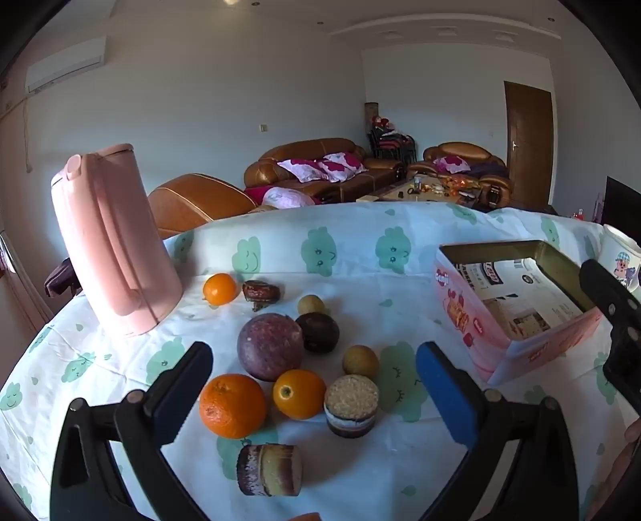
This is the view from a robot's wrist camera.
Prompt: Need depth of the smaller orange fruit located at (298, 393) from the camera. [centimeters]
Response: That's 13.4 centimeters.

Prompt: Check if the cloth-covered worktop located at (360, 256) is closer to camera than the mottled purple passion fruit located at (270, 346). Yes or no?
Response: No.

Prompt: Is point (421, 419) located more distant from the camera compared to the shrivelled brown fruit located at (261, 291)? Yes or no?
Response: No.

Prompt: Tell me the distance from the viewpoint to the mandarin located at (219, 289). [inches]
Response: 10.3 inches.

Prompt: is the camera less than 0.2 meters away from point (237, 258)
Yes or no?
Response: No.

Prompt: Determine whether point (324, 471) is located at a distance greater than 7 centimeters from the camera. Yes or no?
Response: Yes.

